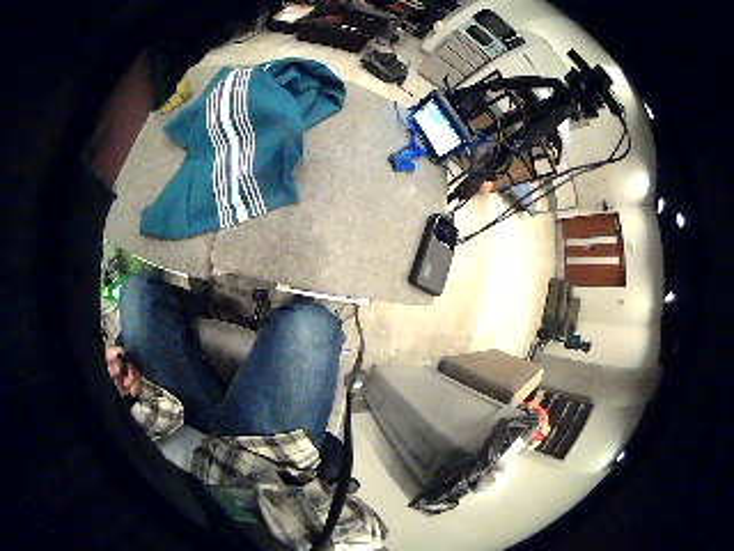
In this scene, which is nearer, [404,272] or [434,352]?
[404,272]

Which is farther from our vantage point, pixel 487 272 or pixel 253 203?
pixel 487 272

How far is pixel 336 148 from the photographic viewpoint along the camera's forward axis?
0.249 m

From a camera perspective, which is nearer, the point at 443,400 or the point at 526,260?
the point at 443,400

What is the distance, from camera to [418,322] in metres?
0.989

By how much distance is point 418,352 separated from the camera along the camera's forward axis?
3.249 ft

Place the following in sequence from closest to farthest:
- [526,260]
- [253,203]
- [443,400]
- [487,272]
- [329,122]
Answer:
[253,203], [329,122], [443,400], [487,272], [526,260]

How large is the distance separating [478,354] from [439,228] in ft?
4.723

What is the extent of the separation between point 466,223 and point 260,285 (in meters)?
1.397

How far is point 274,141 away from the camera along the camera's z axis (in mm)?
181

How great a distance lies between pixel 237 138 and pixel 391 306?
2.935 ft

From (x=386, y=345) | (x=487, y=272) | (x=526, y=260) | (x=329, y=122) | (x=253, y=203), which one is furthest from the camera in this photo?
(x=526, y=260)

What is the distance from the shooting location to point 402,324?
0.942 metres

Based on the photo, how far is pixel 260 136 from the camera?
17.2 cm

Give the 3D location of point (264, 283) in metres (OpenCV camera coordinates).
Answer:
(-0.464, 0.078, 0.671)

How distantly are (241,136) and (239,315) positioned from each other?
0.733 m

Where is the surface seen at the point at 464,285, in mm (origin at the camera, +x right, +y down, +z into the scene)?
(674, 149, 1173)

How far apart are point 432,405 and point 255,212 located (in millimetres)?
829

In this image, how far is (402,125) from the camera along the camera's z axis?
12.10 inches

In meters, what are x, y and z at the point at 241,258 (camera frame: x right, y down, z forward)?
(-0.172, -0.010, 0.194)

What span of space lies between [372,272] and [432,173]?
0.831 feet

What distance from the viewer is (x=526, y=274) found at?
176.0 cm

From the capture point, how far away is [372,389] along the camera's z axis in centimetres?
77.8
